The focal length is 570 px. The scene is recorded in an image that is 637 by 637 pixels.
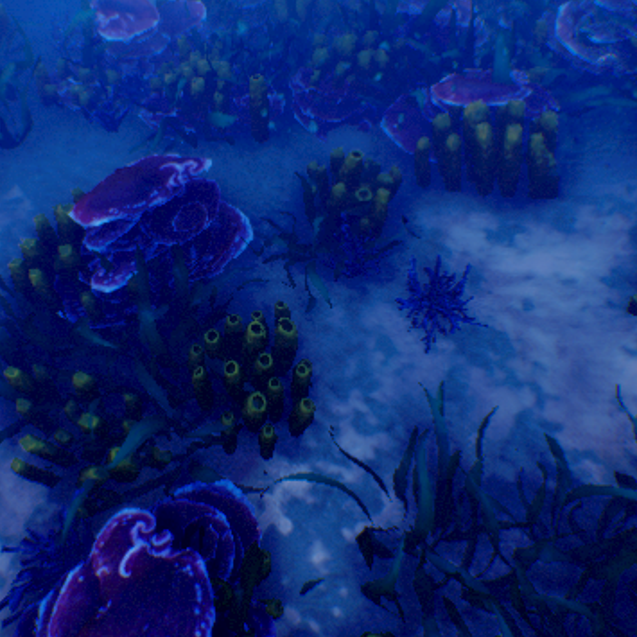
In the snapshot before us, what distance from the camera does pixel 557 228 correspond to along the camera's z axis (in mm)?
5207

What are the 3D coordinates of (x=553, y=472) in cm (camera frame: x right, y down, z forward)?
(153, 102, 412)

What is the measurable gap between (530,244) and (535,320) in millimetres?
787

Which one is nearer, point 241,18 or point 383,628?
point 383,628

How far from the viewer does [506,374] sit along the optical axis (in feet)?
14.8

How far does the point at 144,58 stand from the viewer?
7043mm

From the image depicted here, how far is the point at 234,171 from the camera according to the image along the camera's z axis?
19.2 ft

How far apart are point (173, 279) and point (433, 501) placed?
2.57m

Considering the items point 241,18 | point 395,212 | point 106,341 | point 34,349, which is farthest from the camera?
point 241,18

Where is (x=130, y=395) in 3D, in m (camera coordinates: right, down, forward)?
(-1.35, 0.55, 3.94)

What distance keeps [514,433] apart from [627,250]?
1.81m

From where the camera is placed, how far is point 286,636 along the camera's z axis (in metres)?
3.50

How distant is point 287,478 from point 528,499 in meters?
1.59

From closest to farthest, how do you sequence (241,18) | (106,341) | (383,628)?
(383,628)
(106,341)
(241,18)

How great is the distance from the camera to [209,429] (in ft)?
12.5

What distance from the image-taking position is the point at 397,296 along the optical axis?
4.99 metres

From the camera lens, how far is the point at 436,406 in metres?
4.16

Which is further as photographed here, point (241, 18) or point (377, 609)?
point (241, 18)

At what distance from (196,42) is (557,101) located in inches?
171

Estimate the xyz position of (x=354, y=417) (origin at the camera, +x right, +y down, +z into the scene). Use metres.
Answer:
(0.24, 0.73, 4.36)

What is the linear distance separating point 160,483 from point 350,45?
16.2 feet

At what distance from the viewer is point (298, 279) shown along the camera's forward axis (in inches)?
200

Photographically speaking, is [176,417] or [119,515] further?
[176,417]
